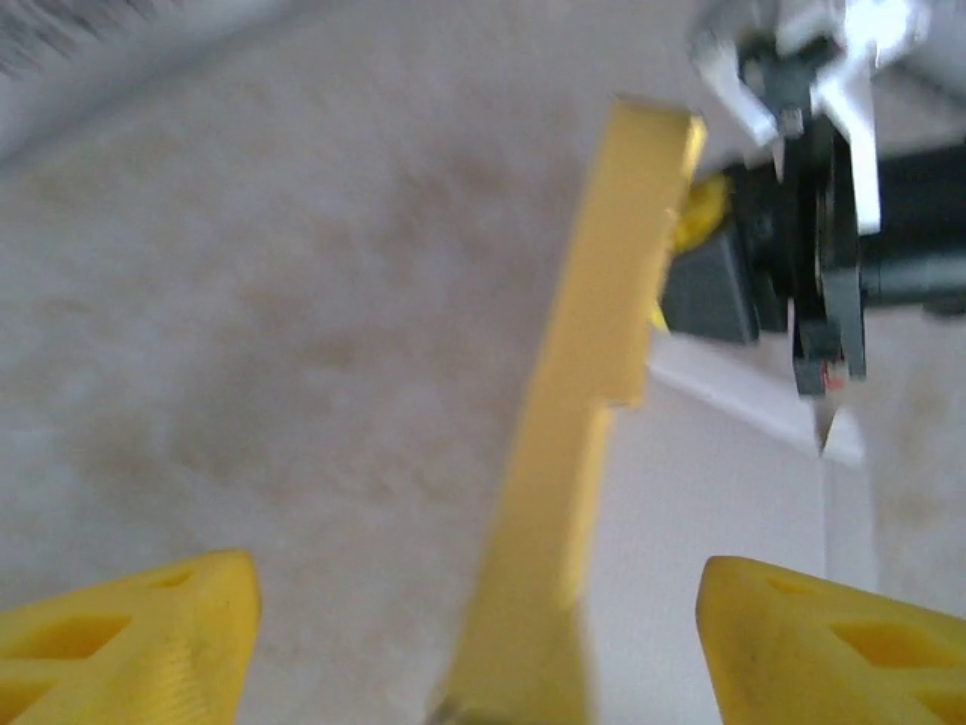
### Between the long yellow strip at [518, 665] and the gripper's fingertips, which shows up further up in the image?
The gripper's fingertips

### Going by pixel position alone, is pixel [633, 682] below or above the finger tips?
Below

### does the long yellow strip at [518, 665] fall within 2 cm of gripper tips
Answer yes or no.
No

